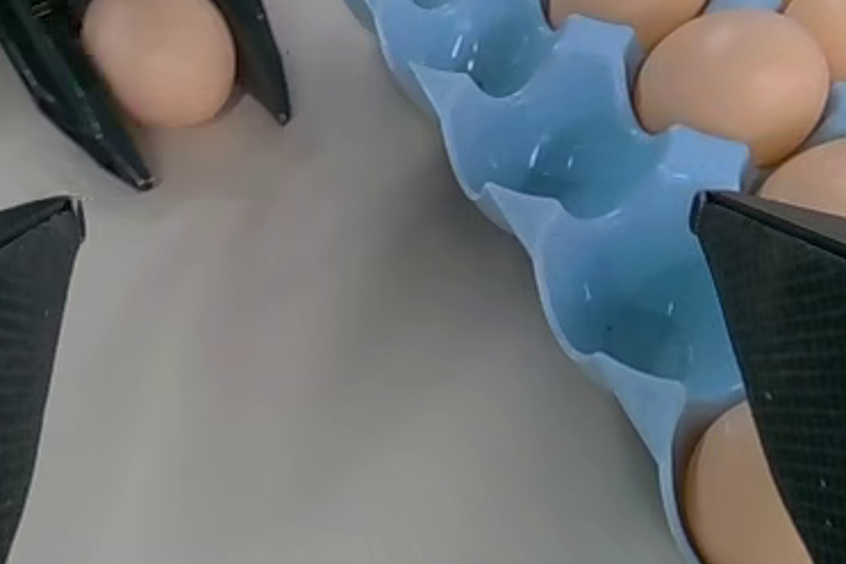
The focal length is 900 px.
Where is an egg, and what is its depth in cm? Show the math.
Position in the image: (740, 73)
Edge pixels: (650, 53), (822, 106)
Apparent size = sqrt((822 - 650)^2 + (106 - 53)^2) = 180 px
Real size ≈ 4.0 cm
Distance from the camera = focal length * real size / apparent size = 900 * 4.0 / 180 = 20.0 cm
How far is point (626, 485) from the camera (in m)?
0.180
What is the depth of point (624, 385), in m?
0.162
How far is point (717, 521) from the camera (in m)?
0.147
